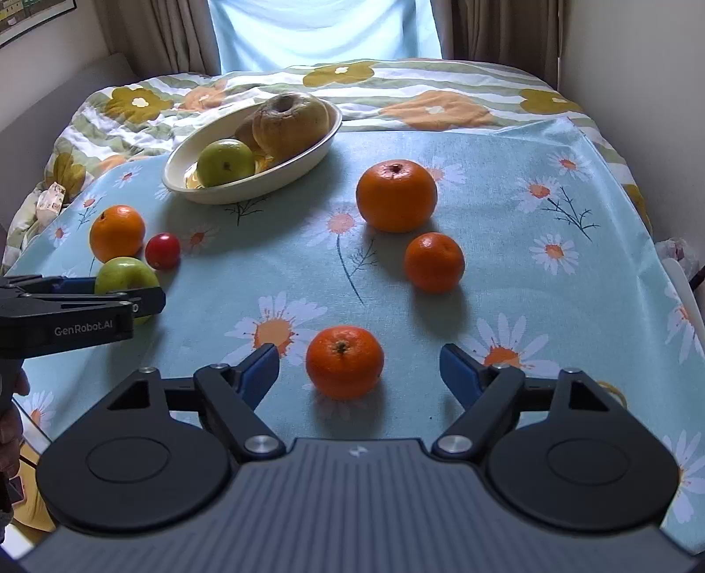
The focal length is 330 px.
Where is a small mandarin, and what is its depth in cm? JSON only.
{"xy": [345, 362], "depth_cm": 14.8}
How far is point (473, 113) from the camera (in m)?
0.727
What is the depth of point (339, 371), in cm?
14.8
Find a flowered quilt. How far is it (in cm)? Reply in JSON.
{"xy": [132, 106], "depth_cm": 99.8}
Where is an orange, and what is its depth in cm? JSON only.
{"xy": [397, 195], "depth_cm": 21.2}
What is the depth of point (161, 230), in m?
0.285
